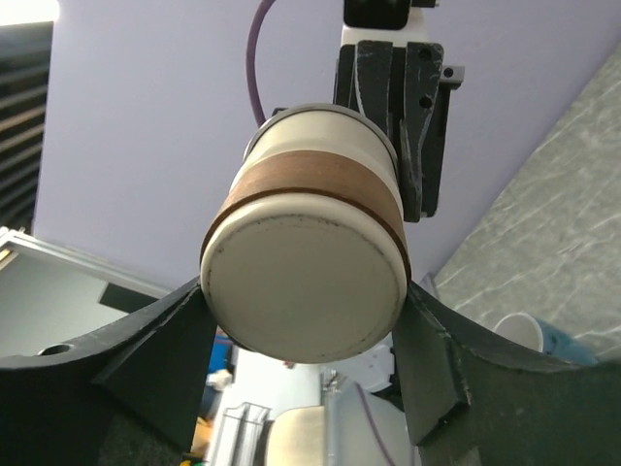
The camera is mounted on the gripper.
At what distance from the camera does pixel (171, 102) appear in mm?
roughly 690mm
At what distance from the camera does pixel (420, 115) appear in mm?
roughly 200mm
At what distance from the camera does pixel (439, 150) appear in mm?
roughly 236mm
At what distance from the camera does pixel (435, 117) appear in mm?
roughly 233mm
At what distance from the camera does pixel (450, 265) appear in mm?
roughly 822mm
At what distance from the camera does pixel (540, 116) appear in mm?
roughly 683mm
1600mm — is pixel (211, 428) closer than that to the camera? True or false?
false
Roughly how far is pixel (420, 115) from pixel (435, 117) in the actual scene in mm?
roughly 39mm
